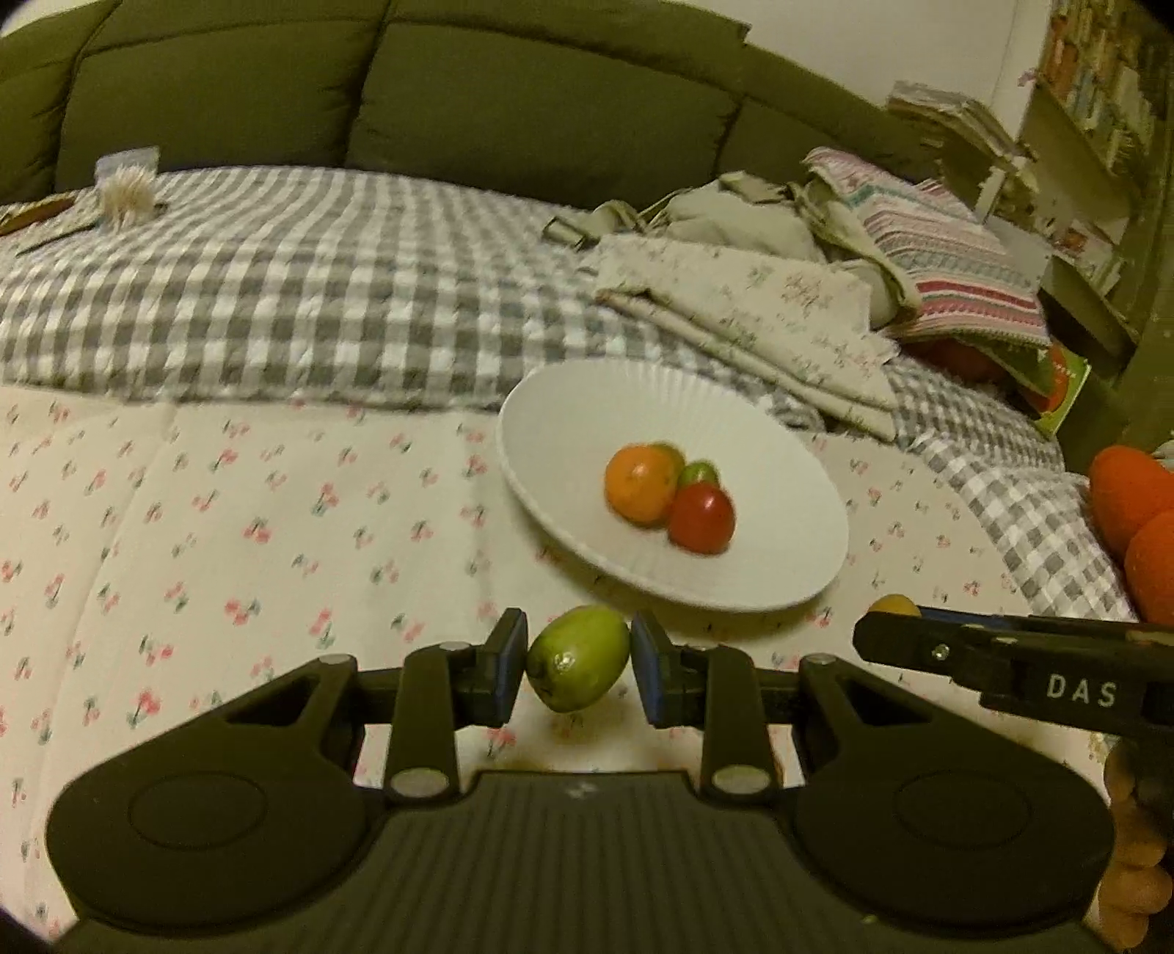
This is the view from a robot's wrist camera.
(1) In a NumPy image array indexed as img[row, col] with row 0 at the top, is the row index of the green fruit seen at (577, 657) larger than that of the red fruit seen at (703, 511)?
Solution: yes
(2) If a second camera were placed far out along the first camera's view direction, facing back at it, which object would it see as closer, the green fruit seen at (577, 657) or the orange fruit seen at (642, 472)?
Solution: the orange fruit
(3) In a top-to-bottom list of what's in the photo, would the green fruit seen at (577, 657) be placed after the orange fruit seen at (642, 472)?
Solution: yes
